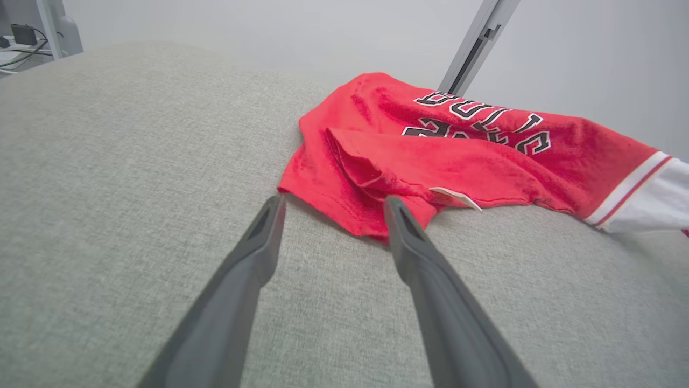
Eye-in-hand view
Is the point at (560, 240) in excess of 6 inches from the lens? yep
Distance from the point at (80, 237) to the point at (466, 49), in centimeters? ~74.6 centimeters
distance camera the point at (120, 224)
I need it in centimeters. ~14.5 centimeters
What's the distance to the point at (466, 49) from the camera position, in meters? ~0.625 meters
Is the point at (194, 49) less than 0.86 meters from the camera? yep
